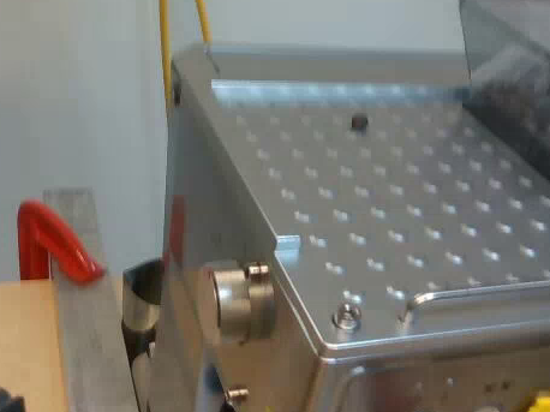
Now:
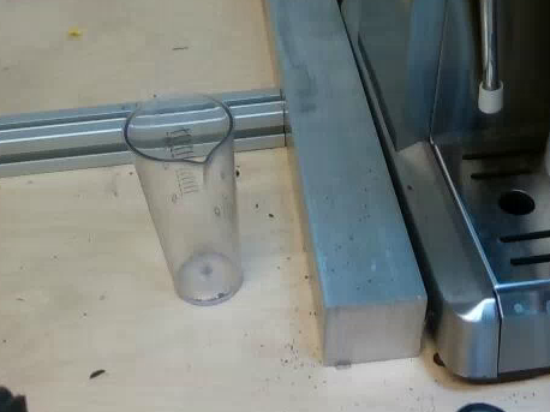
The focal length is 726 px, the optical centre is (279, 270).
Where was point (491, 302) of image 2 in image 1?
out of view
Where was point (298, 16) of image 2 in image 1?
[92, 378]
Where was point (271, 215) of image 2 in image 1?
out of view
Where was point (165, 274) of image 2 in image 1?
out of view
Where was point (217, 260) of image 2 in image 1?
out of view
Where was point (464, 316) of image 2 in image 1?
out of view
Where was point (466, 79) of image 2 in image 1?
out of view
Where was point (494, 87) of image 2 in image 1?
out of view
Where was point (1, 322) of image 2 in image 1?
out of view
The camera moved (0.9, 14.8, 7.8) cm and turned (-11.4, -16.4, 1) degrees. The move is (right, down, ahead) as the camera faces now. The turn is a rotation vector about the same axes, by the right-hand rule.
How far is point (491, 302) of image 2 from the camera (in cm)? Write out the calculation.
In image 1: out of view, so can't triangulate
Depth ≈ 33.9 cm
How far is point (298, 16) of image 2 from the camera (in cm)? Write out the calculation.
In image 1: (92, 378)
Lens distortion: small
With the camera's turn undone = (92, 378) rotated by (11.4, 16.4, -1) degrees = (306, 232)
Parallax in y = 232 − 16 = 216 px
Pixels from centre = 232 − 270 = -38 px
Depth = (focal length × move down − pixels from centre × move ahead) / parallax = (726 × 14.8 − (-38) × 7.8) / 216 = (10744.8 − (-296.4)) / 216 = 11041.2 / 216 = 51.1 cm
